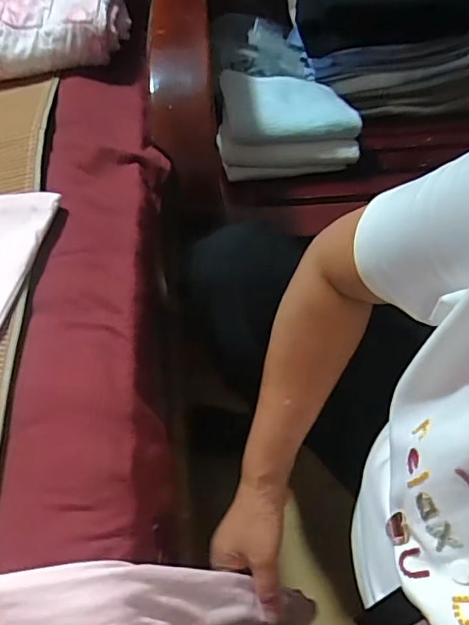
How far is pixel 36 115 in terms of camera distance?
26.60 inches

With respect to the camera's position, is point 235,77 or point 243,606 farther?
point 235,77

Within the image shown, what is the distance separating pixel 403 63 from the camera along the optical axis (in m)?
0.869

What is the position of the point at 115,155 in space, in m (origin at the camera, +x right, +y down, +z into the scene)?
(-0.152, -0.199, 0.671)

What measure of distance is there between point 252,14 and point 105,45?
39.4 centimetres

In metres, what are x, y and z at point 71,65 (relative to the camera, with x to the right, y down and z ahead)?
(-0.230, -0.348, 0.747)

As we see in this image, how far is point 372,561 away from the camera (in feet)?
1.370

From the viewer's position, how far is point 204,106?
1.932ft

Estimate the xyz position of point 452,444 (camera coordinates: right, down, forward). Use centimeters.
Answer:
(12.3, 7.4, 30.1)

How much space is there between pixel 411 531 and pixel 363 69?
774 millimetres

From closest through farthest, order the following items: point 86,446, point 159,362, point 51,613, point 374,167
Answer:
1. point 51,613
2. point 86,446
3. point 159,362
4. point 374,167

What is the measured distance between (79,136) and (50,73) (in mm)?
146

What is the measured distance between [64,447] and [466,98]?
85.5 cm

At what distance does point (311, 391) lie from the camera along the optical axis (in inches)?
19.02

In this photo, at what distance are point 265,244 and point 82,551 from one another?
0.353 metres

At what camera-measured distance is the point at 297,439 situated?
49.3cm

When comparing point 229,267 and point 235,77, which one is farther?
point 235,77

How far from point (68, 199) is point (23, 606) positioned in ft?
1.390

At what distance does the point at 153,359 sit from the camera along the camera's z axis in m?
0.660

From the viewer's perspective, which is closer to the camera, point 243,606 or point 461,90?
point 243,606

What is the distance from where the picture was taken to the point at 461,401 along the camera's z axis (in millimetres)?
313

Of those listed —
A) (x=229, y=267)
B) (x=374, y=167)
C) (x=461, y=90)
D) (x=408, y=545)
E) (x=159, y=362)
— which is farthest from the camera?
(x=461, y=90)

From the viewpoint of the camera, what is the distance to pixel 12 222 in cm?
59.8
